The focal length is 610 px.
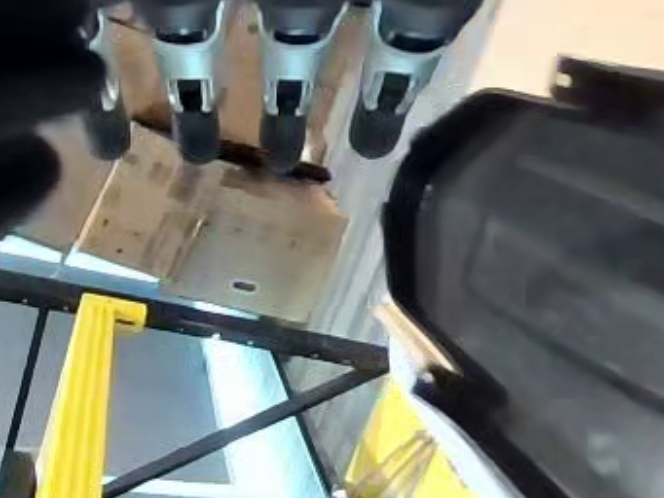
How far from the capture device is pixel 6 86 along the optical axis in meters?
0.07

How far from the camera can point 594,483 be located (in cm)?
29.3

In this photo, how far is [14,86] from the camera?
0.07 meters

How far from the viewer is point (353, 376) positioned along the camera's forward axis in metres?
0.95

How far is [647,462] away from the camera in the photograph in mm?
285

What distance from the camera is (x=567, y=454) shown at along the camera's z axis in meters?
0.31

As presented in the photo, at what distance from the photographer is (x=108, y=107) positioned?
0.650 feet
